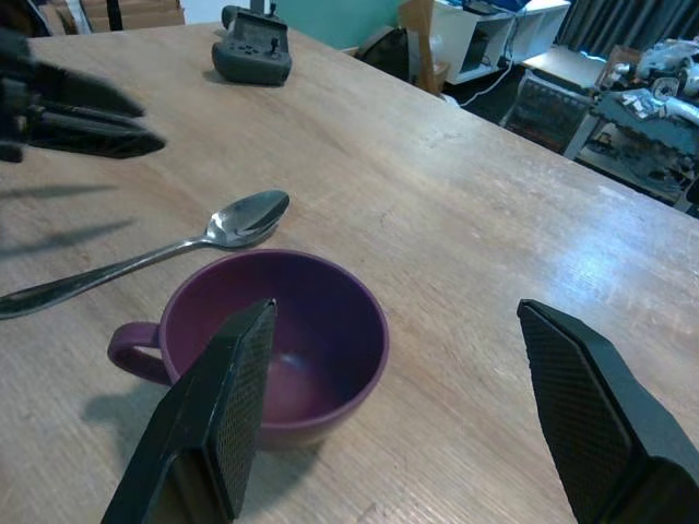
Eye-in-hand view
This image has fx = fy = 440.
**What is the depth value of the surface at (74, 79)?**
0.262 m

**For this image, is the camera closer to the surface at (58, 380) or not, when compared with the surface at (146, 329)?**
No

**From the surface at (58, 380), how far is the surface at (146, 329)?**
0.078 m

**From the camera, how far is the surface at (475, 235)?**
0.370 m

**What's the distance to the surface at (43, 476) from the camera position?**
0.183 m

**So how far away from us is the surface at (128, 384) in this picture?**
0.219 m

